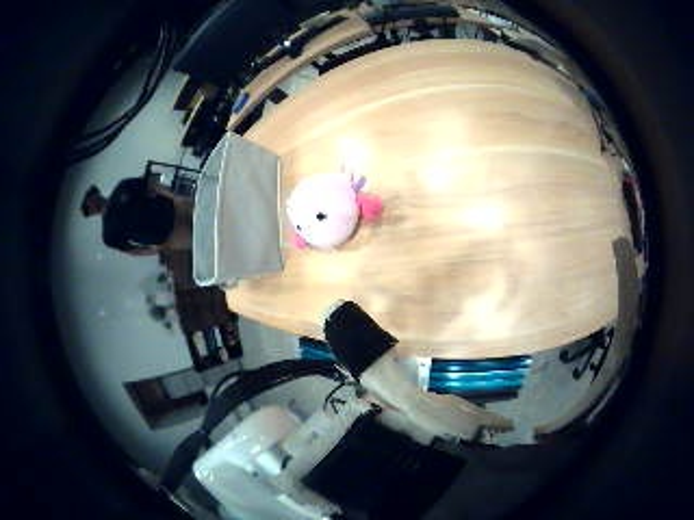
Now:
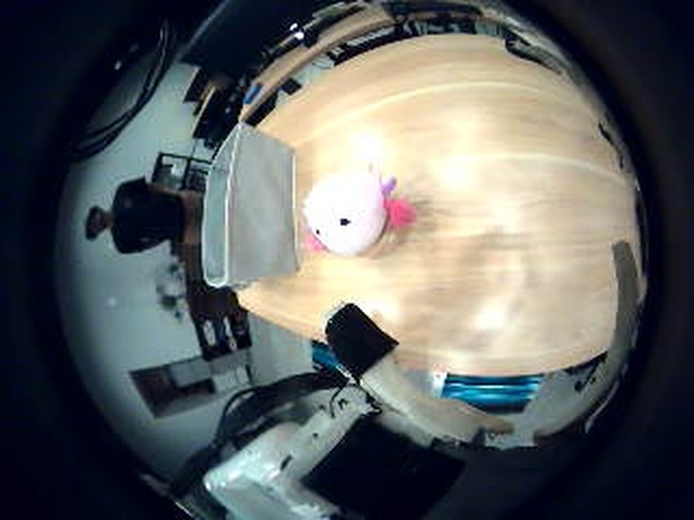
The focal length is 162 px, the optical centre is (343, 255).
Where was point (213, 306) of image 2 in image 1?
[203, 316]
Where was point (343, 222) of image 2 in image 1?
[319, 216]
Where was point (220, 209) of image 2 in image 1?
[209, 213]
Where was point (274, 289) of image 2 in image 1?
[261, 288]
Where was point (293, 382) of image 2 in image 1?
[278, 369]
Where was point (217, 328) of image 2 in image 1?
[208, 338]
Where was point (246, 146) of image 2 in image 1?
[234, 153]
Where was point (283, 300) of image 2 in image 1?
[270, 298]
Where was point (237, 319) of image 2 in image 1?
[228, 329]
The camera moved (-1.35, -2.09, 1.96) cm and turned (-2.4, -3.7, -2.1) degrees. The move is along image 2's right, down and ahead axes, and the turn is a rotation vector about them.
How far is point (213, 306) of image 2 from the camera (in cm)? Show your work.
Match in image 1: (203, 316)
Lens distortion: too large to triangulate
Depth ≈ 175.0 cm
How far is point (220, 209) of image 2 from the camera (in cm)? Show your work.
Match in image 1: (209, 213)
Lens distortion: too large to triangulate
Depth ≈ 39.4 cm
